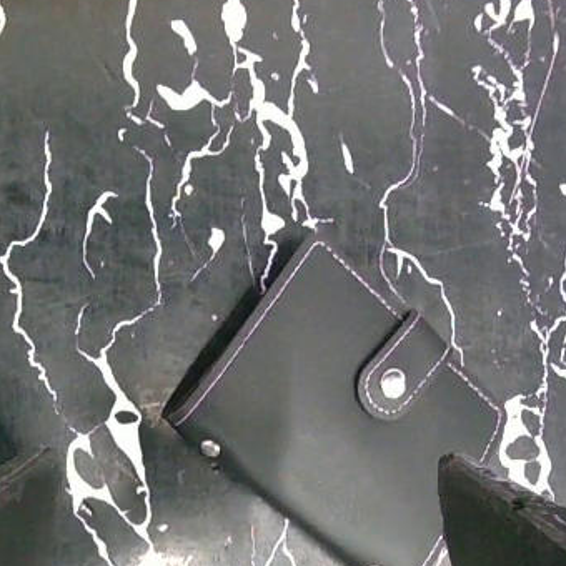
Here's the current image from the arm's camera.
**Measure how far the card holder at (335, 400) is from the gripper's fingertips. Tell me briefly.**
My estimate: 7.3 cm.

